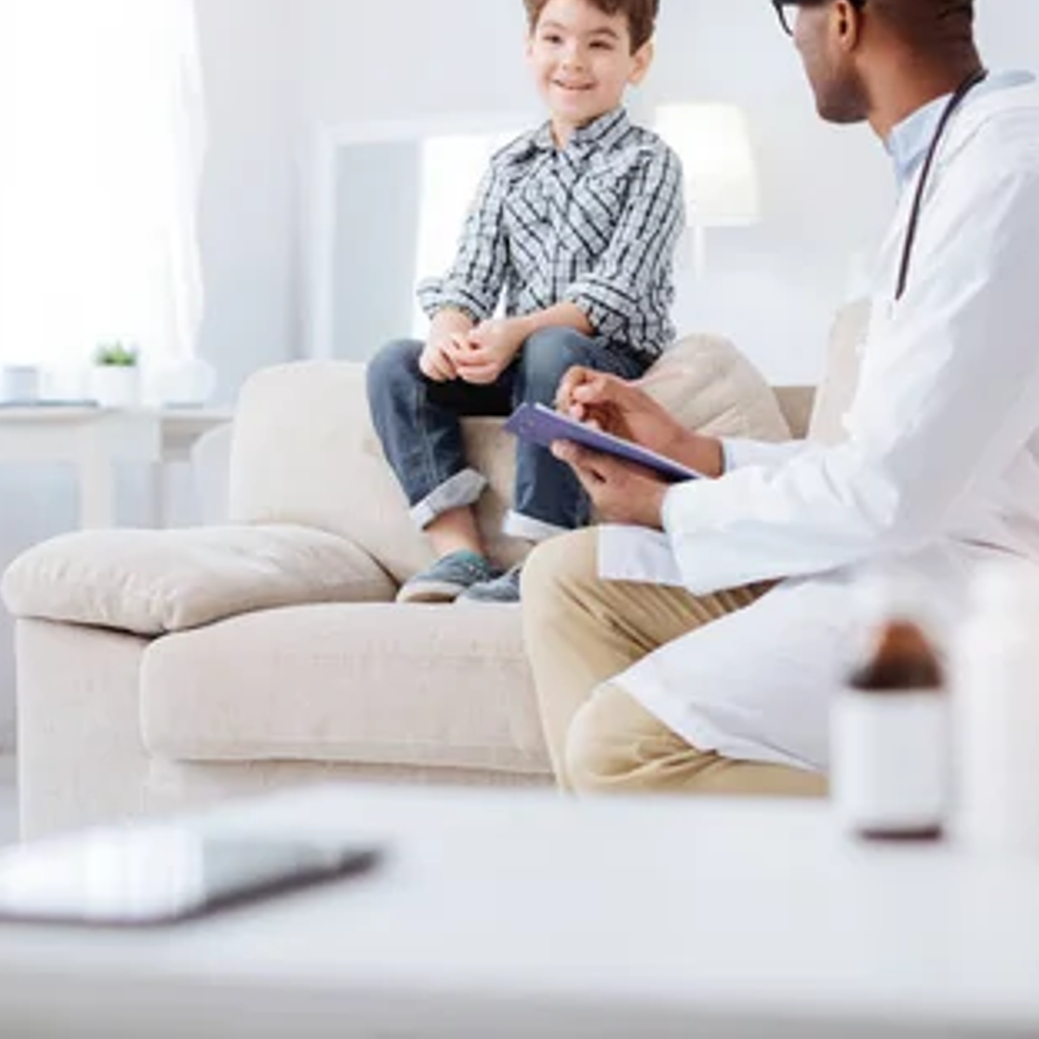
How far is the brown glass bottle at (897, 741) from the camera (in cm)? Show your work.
Opposite edges: (893, 616), (893, 840)
True size ≈ 11.1 cm
Apparent size = 840 - 616 = 224 px
Focal length ≈ 2570 px
Distance = focal length · true size / apparent size = 2570 · 11.1 / 224 = 127.4 cm
